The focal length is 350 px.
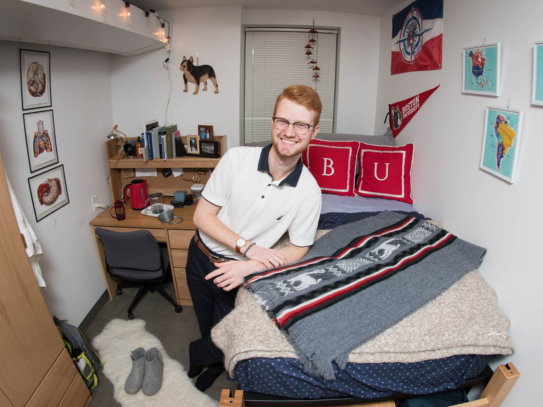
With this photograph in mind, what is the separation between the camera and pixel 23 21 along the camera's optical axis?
153 cm

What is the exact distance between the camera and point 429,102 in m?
2.08

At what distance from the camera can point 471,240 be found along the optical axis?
1.66m

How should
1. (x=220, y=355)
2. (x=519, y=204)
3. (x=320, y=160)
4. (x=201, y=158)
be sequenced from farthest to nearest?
(x=201, y=158)
(x=320, y=160)
(x=220, y=355)
(x=519, y=204)

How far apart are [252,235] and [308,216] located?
273mm

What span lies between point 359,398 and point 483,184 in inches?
42.3

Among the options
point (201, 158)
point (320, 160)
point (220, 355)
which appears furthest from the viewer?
point (201, 158)

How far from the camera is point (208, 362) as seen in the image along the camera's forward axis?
1915 mm

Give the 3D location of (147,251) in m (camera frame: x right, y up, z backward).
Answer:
(-0.83, -0.32, -2.39)

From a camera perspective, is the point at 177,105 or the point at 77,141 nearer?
the point at 77,141

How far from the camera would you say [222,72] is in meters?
2.88

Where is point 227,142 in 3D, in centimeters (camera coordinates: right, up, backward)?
(-38, 53, -304)

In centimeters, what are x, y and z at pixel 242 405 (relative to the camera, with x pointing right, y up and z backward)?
(-10, -70, -122)

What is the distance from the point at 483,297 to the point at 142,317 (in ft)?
7.36

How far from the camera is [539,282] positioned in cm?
122

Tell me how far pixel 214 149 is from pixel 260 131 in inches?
22.0

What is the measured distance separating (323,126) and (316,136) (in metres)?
0.53

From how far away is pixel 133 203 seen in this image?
2788mm

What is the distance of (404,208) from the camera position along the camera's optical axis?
219 cm

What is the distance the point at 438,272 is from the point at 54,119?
2.34 m

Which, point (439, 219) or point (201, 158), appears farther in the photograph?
point (201, 158)

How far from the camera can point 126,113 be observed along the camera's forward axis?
2.99 meters
